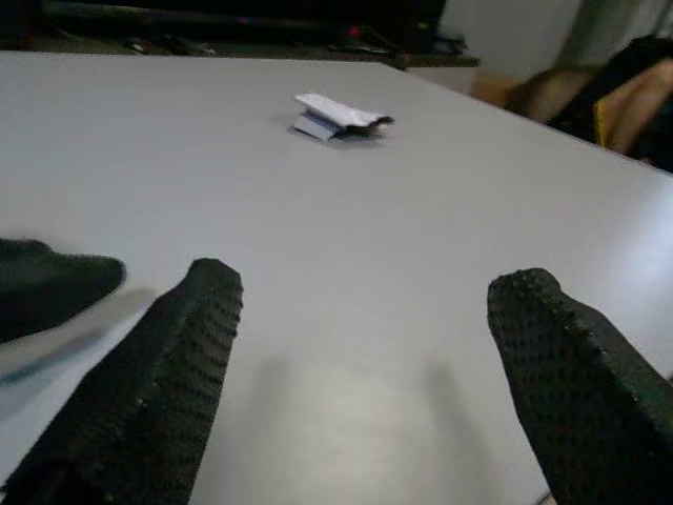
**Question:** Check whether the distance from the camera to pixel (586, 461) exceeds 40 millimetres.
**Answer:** yes

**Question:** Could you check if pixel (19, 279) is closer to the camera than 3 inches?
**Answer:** no

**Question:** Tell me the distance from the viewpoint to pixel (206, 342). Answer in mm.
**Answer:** 78 millimetres

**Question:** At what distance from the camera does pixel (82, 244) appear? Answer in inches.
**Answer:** 9.0 inches

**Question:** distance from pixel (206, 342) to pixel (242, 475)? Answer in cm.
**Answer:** 8.2 centimetres

